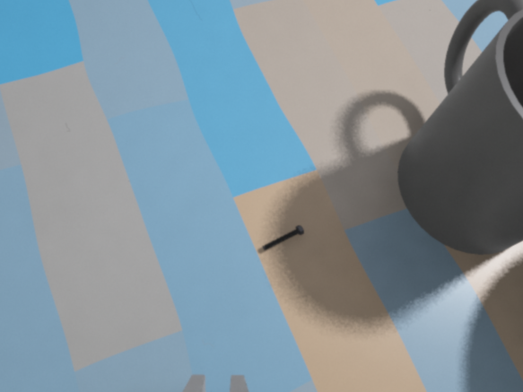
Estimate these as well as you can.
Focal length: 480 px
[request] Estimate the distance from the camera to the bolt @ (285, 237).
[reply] 24.5 centimeters
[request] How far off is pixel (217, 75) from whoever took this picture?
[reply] 28.4 centimeters
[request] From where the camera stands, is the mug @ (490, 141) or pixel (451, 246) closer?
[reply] the mug @ (490, 141)
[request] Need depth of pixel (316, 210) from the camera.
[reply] 25.7 centimeters
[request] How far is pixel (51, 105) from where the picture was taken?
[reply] 26.2 centimeters
